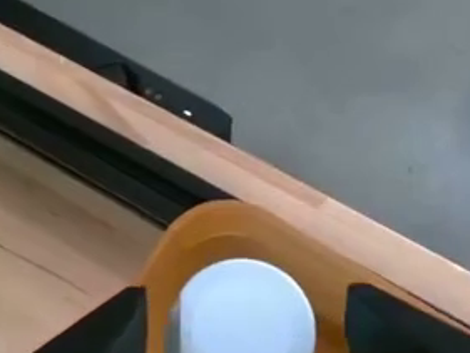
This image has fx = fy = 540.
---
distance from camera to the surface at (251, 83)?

Approximately 114.5 centimetres.

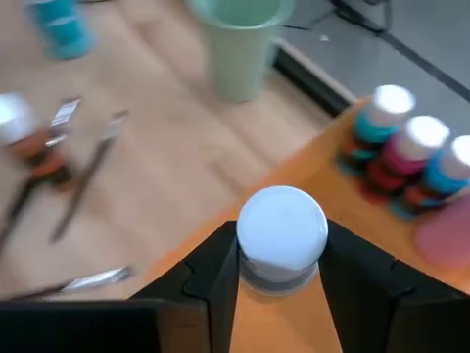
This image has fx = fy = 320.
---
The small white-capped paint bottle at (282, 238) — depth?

Around 9.2 centimetres.

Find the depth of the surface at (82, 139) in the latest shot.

The surface at (82, 139) in the latest shot sits about 32.5 centimetres away.

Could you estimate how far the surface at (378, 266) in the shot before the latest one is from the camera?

Around 20.2 centimetres.

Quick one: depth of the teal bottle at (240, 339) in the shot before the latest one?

I'd say 9.4 centimetres.

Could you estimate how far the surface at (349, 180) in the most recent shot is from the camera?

It's 31.2 centimetres away.

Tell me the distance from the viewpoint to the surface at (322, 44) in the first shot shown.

That's 117.8 centimetres.

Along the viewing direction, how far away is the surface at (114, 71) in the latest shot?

It's roughly 36.8 centimetres from the lens.

